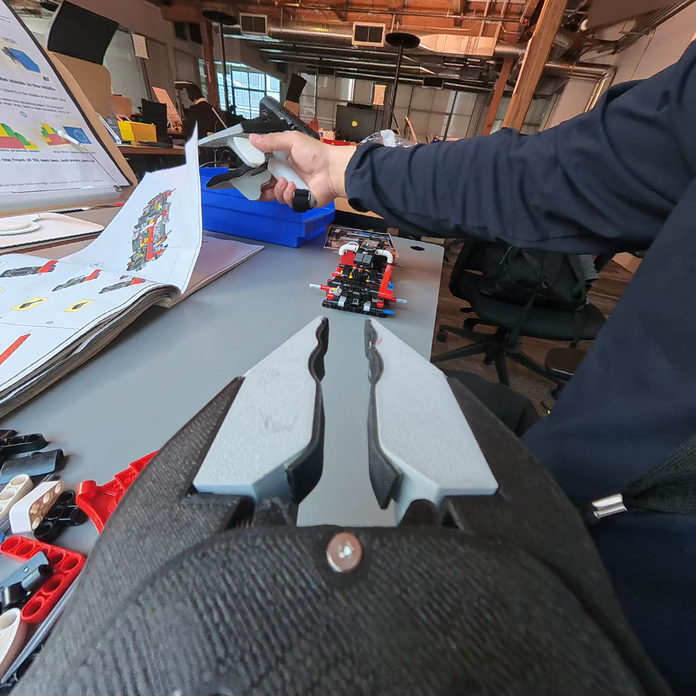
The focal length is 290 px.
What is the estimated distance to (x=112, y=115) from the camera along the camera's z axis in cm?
167.7

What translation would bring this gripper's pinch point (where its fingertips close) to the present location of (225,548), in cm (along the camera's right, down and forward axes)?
(-2.1, 4.9, -10.2)

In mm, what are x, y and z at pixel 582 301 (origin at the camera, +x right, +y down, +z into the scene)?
(811, -160, 1010)

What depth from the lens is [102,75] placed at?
1.515 metres

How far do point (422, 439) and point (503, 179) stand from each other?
0.379m

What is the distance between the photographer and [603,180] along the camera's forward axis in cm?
28.5

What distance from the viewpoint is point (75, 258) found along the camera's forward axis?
1.300 ft

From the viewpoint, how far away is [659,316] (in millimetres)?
193

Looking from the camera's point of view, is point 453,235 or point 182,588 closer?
point 182,588

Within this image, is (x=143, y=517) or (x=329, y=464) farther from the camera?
(x=329, y=464)

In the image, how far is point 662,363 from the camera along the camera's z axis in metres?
0.185

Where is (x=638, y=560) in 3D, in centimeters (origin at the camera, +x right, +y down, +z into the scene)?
(16.9, 12.4, 17.0)

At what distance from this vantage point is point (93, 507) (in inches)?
5.95

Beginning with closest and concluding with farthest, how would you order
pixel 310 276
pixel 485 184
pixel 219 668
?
pixel 219 668 → pixel 485 184 → pixel 310 276

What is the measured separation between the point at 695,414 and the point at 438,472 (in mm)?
197

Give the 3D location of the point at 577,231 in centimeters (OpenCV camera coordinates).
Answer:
(26.0, -13.2, 33.0)

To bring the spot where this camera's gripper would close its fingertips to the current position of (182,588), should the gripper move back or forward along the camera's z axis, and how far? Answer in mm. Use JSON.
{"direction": "back", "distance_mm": 107}

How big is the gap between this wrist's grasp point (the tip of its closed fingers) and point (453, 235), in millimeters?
317

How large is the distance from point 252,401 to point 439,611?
6.4 centimetres

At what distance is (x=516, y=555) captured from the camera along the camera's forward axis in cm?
5.2

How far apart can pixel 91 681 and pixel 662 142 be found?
1.409 feet

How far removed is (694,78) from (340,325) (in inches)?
14.09

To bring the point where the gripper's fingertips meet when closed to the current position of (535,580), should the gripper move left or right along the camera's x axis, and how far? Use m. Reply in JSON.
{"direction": "right", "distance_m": 0.030}

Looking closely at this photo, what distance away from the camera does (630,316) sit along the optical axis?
217mm

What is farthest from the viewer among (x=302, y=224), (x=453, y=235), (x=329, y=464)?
(x=302, y=224)

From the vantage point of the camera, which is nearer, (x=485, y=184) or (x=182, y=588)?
(x=182, y=588)

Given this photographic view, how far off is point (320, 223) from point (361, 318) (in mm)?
353
